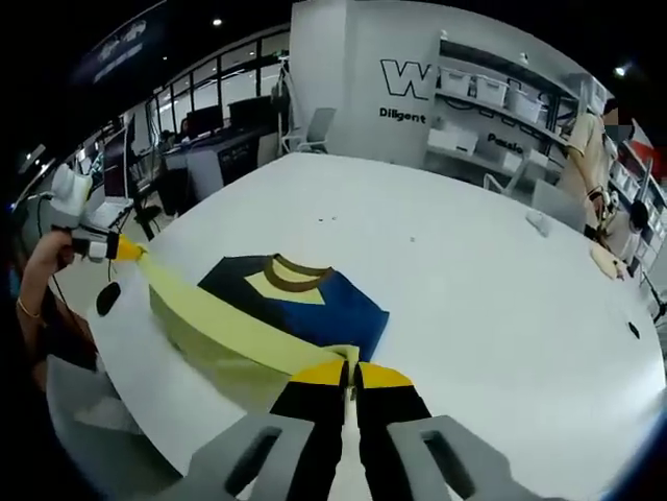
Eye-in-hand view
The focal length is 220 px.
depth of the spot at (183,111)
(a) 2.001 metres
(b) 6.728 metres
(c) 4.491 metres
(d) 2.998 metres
(d)

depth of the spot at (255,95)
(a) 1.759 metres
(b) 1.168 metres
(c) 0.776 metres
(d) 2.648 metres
(d)

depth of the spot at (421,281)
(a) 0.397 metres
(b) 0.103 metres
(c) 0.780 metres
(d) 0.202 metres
(a)

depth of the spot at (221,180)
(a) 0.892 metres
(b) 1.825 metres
(b)

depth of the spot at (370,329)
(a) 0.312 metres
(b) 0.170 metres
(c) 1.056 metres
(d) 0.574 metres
(a)

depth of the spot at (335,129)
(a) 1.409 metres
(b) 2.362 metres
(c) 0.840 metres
(b)

